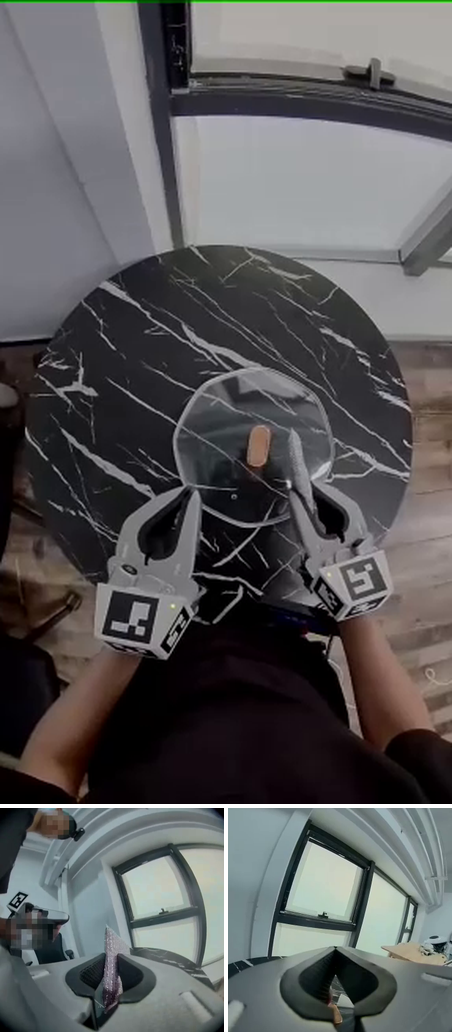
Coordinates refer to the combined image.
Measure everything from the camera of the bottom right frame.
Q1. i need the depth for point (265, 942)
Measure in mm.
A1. 446 millimetres.

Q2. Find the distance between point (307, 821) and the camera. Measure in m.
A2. 0.54 metres.

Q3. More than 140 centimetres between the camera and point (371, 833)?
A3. No.

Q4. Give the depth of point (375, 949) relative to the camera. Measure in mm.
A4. 1754 millimetres.

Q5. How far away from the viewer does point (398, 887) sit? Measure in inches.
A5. 66 inches.

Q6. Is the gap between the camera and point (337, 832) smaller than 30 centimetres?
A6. No.

